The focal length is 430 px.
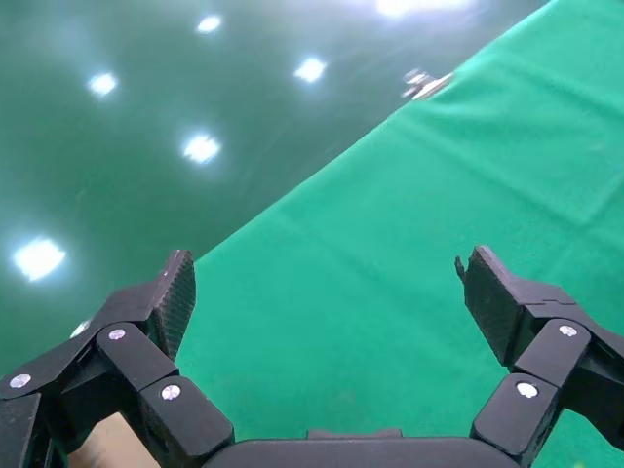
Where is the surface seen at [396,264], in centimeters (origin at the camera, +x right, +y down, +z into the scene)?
(10.6, 3.9, 53.9)

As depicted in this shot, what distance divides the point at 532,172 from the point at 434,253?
216 millimetres

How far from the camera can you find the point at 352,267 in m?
0.536

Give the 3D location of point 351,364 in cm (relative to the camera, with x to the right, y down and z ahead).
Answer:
(4.4, 14.6, 47.4)

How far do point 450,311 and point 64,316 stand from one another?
461mm

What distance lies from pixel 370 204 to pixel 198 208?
0.777 feet

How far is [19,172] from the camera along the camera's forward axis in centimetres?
59.6

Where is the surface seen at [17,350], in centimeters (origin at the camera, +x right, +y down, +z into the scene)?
(-33.9, 13.4, 47.4)

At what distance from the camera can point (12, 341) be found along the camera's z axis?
1.571 feet

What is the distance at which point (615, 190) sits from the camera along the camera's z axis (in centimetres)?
61.1

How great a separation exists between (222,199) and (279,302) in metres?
0.177

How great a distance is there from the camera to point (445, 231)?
1.859ft

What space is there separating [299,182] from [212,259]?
16.8cm

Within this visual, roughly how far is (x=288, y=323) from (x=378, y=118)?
1.212 ft

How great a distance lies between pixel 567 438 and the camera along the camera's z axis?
0.439m

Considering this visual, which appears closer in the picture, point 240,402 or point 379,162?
point 240,402

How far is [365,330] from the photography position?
0.494 metres

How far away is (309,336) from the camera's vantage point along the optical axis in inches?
19.23

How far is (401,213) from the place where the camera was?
581 mm
